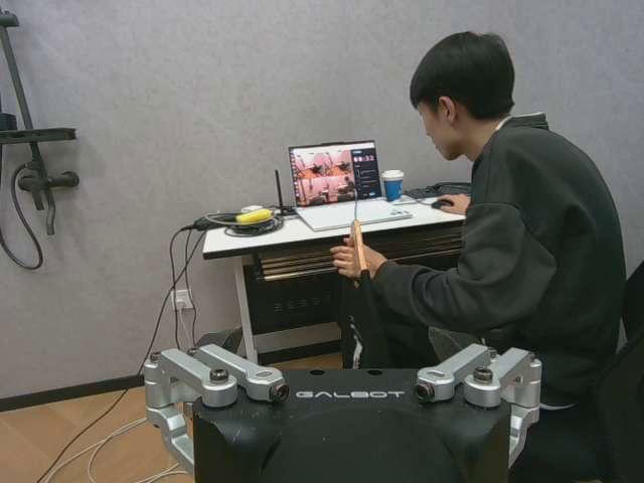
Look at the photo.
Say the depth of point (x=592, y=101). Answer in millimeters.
I'd say 1257 mm.
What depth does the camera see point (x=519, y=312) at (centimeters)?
Estimated at 68.9 cm.
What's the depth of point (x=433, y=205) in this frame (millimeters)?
Estimated at 1498 mm.
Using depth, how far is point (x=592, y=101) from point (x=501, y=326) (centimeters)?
Around 100.1 cm, point to point.
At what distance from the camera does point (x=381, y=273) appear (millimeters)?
864 mm, roughly.
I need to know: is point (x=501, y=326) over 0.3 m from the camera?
yes
